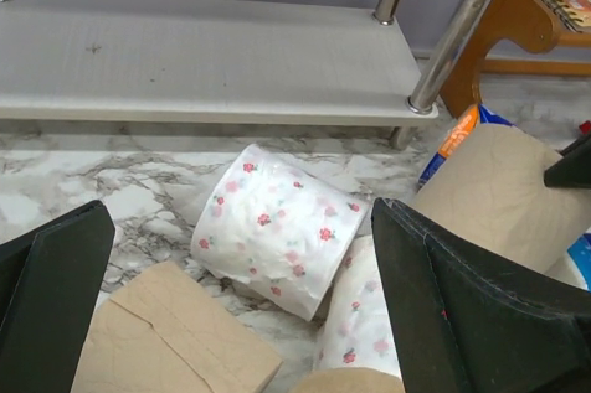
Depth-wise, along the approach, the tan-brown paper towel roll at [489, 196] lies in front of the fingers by 4.6 inches.
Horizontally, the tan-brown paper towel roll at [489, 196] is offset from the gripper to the right.
